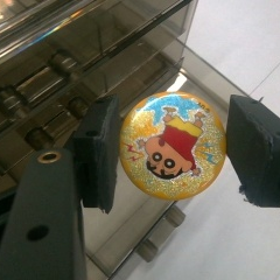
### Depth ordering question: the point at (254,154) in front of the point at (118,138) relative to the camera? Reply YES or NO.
YES.

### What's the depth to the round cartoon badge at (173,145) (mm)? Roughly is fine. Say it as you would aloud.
Ninety-one millimetres.

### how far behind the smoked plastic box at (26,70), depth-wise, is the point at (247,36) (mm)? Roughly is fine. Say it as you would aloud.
One hundred thirty-nine millimetres.

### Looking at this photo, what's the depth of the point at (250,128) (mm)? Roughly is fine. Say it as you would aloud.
Eighty-one millimetres.

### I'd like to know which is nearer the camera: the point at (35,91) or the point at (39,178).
The point at (39,178).

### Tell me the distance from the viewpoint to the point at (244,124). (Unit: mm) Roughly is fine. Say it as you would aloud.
Eighty-six millimetres.

